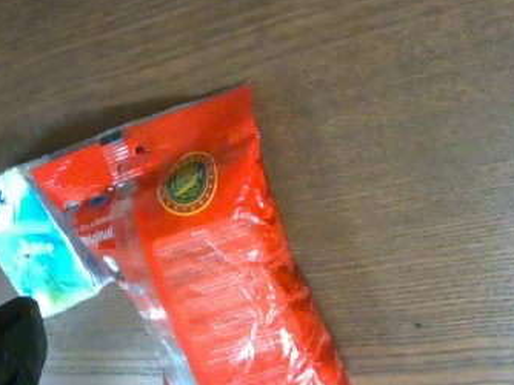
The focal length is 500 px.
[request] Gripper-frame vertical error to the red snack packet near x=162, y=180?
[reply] down 0.034 m
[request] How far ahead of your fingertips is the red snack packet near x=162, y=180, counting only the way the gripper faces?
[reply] 0.119 m
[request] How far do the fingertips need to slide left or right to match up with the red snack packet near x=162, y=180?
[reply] left 0.053 m
